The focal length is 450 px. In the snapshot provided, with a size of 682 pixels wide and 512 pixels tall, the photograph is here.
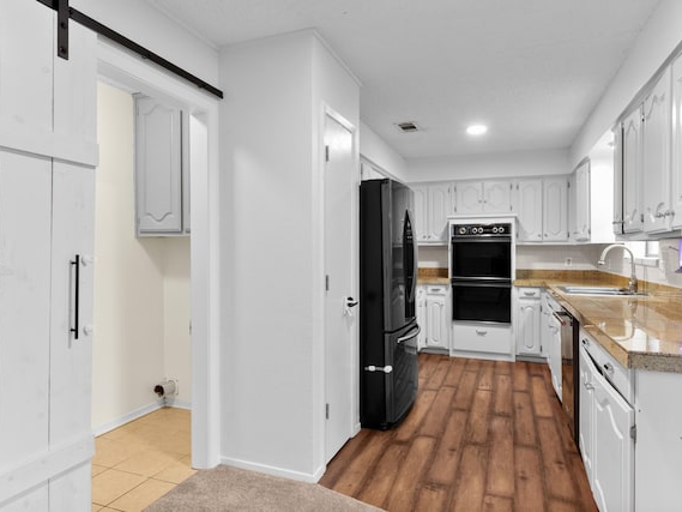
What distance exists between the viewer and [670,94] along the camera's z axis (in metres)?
2.05

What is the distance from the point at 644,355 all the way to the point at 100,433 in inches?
127

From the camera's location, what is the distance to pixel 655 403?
1477 mm

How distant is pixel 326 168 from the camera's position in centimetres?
262

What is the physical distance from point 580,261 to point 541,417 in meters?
2.73

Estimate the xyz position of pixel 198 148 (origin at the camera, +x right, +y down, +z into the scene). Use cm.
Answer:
(-83, -63, 258)

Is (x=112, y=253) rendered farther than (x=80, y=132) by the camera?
Yes

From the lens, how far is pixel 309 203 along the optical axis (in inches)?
95.6

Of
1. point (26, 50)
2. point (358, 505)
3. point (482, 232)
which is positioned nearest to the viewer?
point (26, 50)

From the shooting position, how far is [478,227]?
537 centimetres

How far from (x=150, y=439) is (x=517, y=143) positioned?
15.0ft

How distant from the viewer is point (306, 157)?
7.97 feet

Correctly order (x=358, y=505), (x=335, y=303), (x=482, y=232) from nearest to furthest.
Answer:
(x=358, y=505) < (x=335, y=303) < (x=482, y=232)

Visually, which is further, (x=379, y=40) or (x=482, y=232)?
(x=482, y=232)

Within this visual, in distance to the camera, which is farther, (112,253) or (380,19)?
(112,253)

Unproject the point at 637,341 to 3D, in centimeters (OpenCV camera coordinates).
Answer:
(109, 31, 166)

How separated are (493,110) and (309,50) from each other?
208cm

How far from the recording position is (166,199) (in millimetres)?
3141

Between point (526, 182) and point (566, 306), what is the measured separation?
290cm

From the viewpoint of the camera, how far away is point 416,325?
3.68 metres

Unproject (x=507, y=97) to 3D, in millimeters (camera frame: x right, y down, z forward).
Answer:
(1315, -1250, 3545)

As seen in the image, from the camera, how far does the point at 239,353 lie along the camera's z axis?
2.57 metres

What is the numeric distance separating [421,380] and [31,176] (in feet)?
12.5
